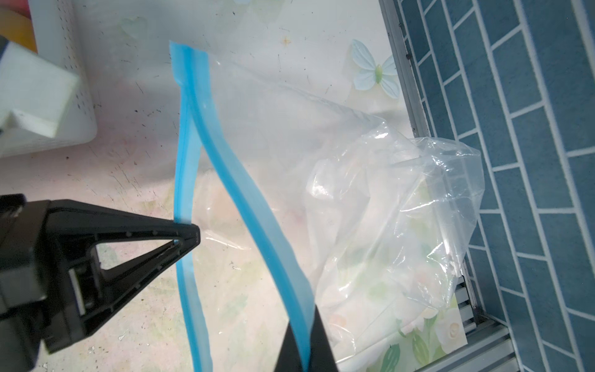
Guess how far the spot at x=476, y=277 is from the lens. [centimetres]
39.8cm
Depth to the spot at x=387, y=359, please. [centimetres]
31.6cm
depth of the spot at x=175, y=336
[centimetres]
26.7cm
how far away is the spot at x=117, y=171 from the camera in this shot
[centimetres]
27.0cm
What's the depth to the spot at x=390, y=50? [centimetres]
37.3cm
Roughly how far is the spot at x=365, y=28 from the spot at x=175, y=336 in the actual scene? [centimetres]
52.7cm
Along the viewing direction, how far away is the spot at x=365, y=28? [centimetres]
36.7cm
